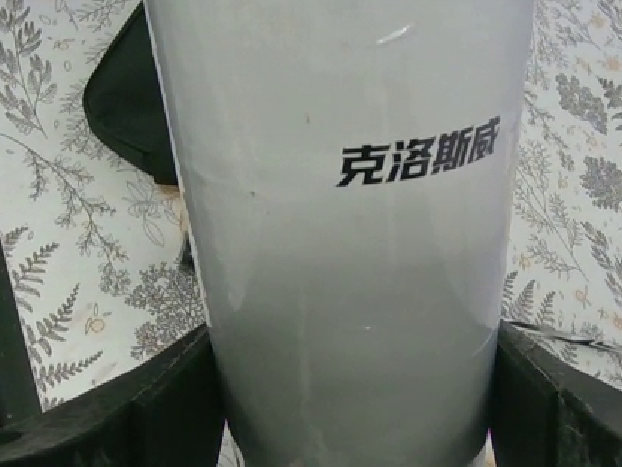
the surface at [484, 2] distance from viewpoint (inches) ... 3.0
proximity winner the surface at [545, 136] vs the surface at [607, 333] ... surface at [607, 333]
the surface at [112, 138] z-depth (inches) ... 15.2
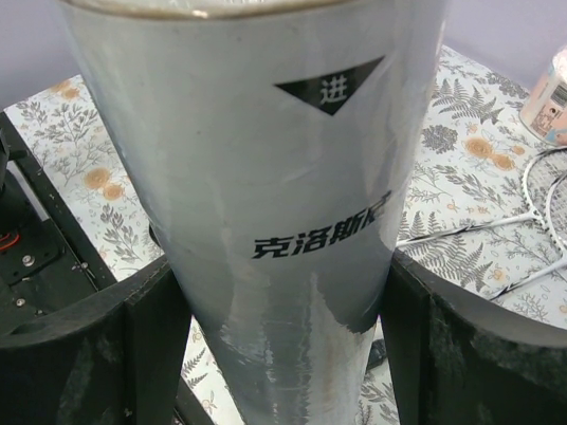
the surface at [500, 227] distance from viewpoint (inches) ... 21.3
proximity winner the surface at [89, 365] vs the surface at [511, 139] ... surface at [89, 365]
the surface at [365, 142] z-depth (inches) ... 2.5
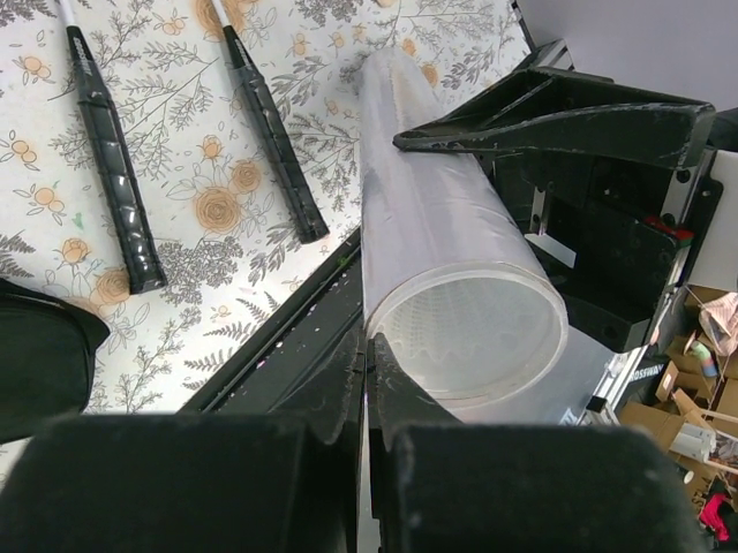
the surface at [204, 252] distance from viewpoint (inches) ... 15.8
proximity winner the surface at [43, 29] vs the surface at [650, 173] ... surface at [650, 173]
the surface at [720, 330] z-depth (inches) ... 104.9
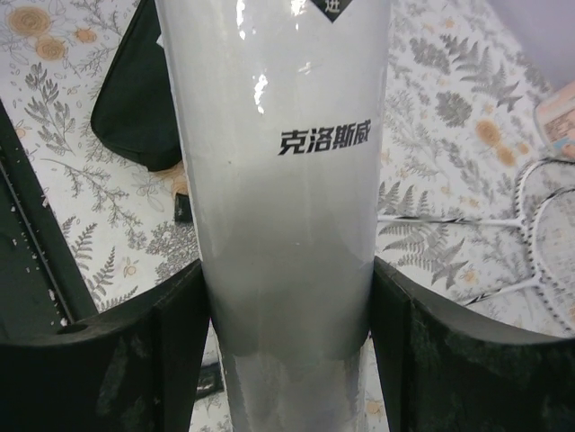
the surface at [194, 103] distance from viewpoint (inches) ... 3.2
proximity winner the surface at [154, 94] vs the surface at [421, 344] ... surface at [421, 344]
the surface at [92, 85] z-depth (inches) ... 14.5
